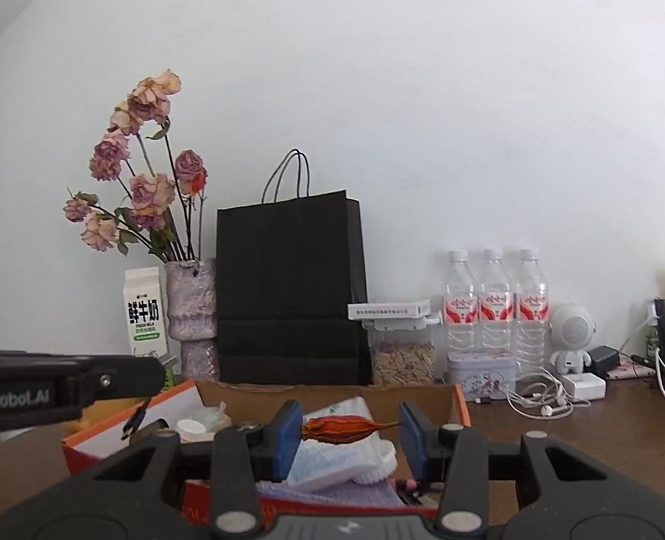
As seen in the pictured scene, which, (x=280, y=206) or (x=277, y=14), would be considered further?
(x=277, y=14)

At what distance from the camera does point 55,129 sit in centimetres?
98.9

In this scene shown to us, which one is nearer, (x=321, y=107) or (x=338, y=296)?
(x=338, y=296)

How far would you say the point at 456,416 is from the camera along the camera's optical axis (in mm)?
322

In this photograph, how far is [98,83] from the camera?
36.61 inches

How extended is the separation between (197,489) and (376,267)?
0.546 m

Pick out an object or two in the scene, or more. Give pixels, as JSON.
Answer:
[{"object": "dried orange pod", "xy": [345, 430]}]

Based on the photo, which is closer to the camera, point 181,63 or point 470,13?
point 470,13

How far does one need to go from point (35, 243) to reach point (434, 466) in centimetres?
138.6

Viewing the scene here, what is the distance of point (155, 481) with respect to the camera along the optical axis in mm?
62

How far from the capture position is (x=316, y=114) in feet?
2.408

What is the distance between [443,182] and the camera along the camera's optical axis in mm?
666

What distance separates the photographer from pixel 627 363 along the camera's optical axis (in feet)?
1.725

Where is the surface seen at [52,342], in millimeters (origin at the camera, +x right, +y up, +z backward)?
(-901, -198, -971)

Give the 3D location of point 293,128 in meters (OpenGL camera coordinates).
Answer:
(-0.080, 0.291, -0.747)

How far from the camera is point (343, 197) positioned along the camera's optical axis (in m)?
0.589

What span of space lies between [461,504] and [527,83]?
78.8cm

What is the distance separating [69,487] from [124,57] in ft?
4.065
